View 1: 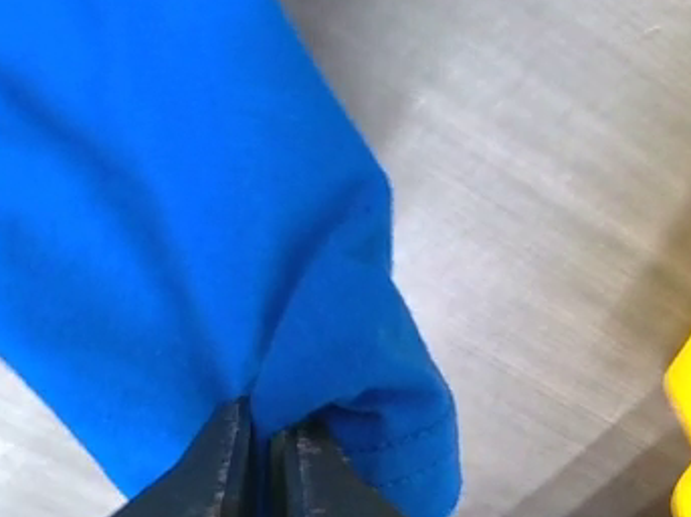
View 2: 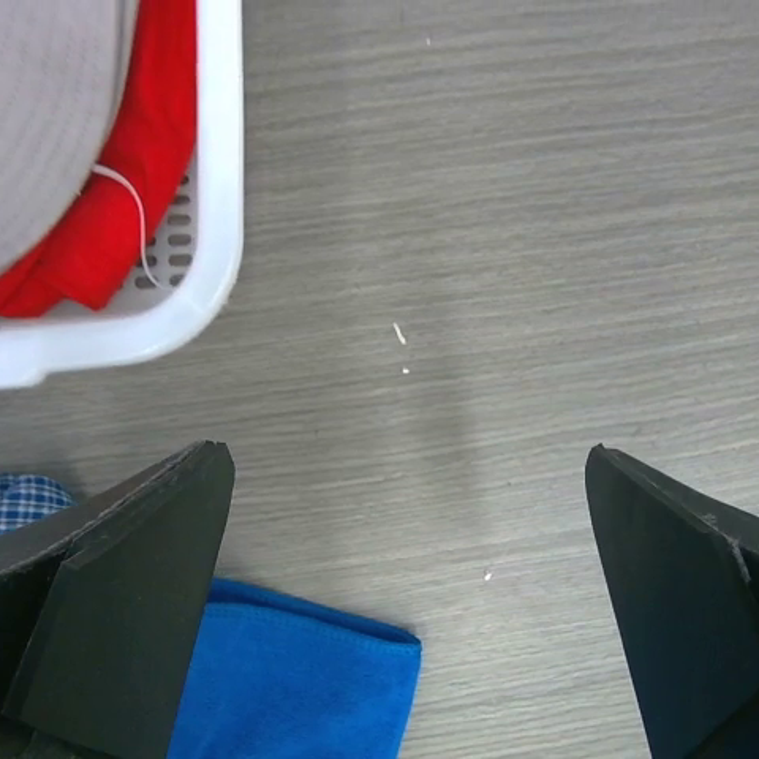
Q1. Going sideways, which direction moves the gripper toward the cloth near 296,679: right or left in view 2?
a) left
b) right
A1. a

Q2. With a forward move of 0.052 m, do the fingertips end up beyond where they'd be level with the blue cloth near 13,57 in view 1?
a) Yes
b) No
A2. b

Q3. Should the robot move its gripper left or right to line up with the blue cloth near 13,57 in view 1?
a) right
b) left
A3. b

